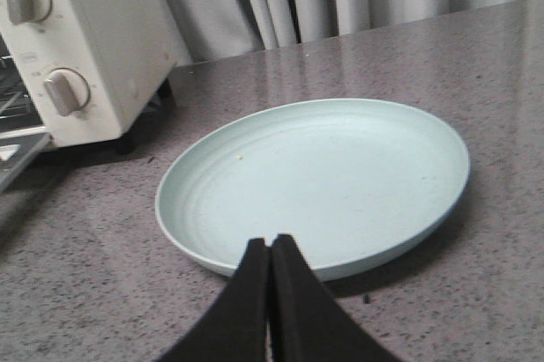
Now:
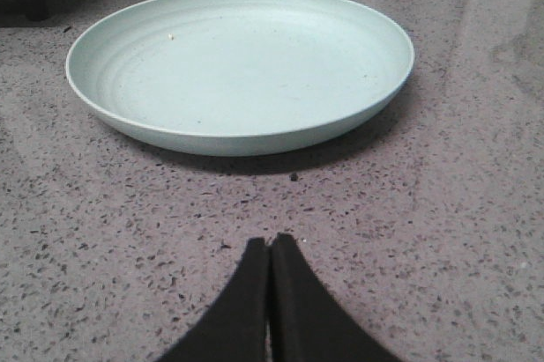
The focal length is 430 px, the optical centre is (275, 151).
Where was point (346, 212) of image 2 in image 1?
[422, 336]
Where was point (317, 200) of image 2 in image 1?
[392, 324]
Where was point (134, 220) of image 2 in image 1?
hidden
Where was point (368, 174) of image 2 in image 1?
[439, 290]
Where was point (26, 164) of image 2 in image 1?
[129, 303]
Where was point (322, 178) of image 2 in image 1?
[394, 298]
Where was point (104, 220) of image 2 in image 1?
hidden
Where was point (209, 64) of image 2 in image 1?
[274, 182]
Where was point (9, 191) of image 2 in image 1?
[116, 333]
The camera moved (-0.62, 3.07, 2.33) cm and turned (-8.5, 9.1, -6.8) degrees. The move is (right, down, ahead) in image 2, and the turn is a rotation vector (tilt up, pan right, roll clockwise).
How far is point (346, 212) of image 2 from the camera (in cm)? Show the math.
In image 1: (422, 336)
Lens distortion: small
Without the rotation = (422, 336) rotated by (8.5, -9.1, 6.8) degrees = (327, 270)
Shift in y = 270 - 212 = 58 px
Pixels from centre = 270 - 151 = 119 px
Depth = (focal length * move down - pixels from centre * move ahead) / shift = (430 * 3.07 - 119 * 2.33) / 58 = (1320.1 - 277.27) / 58 = 1042.83 / 58 = 18.0 cm
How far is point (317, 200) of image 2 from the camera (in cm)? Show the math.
In image 1: (392, 324)
Lens distortion: small
Without the rotation = (392, 324) rotated by (8.5, -9.1, 6.8) degrees = (301, 258)
Shift in y = 258 - 200 = 58 px
Pixels from centre = 258 - 151 = 107 px
Depth = (focal length * move down - pixels from centre * move ahead) / shift = (430 * 3.07 - 107 * 2.33) / 58 = (1320.1 - 249.31) / 58 = 1070.79 / 58 = 18.5 cm
